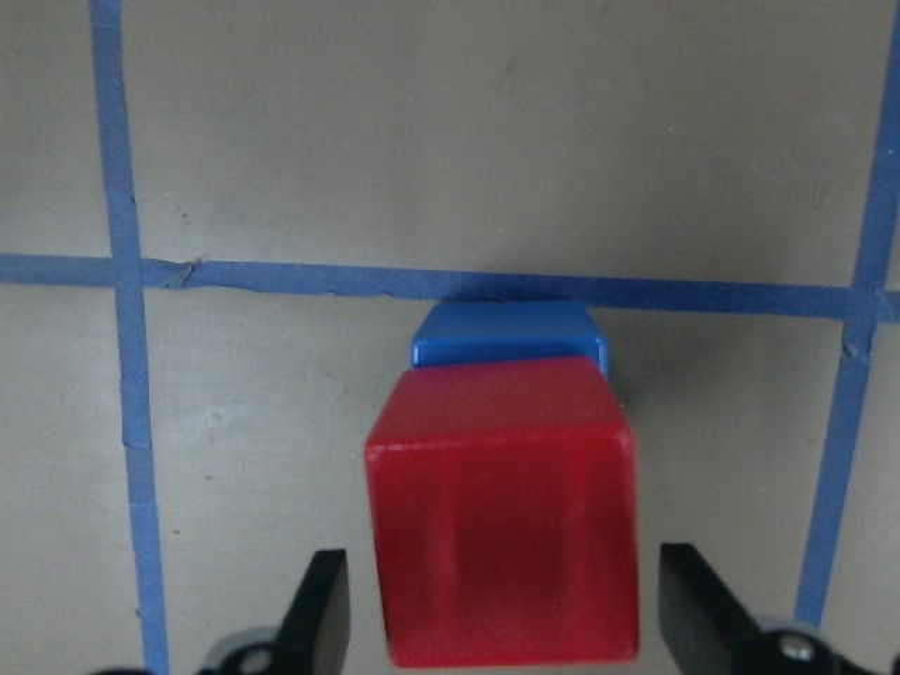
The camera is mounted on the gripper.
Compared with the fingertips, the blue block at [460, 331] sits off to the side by 1 centimetre left.
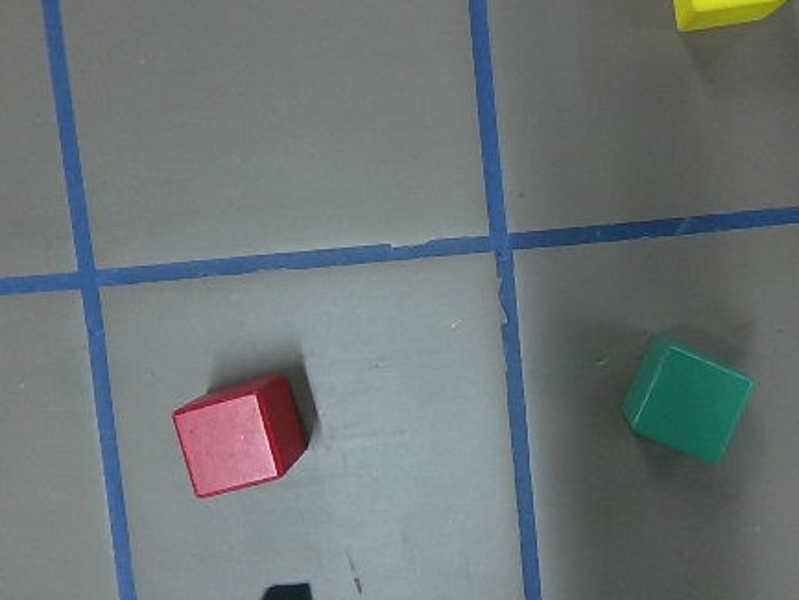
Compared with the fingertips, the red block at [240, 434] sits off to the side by 15 centimetres left.
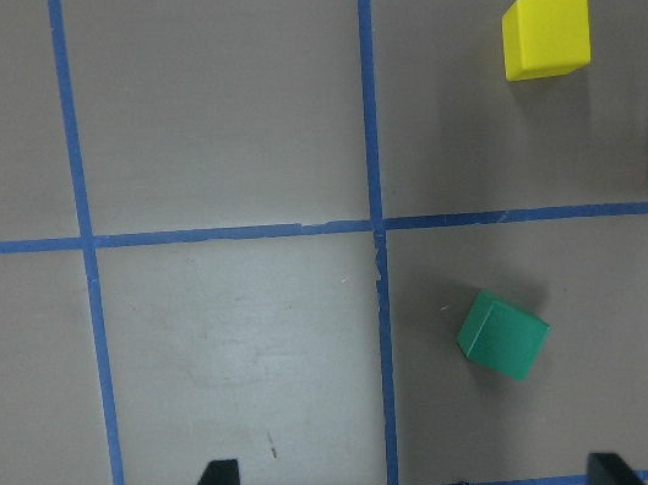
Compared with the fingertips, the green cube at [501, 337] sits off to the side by 9 centimetres right.
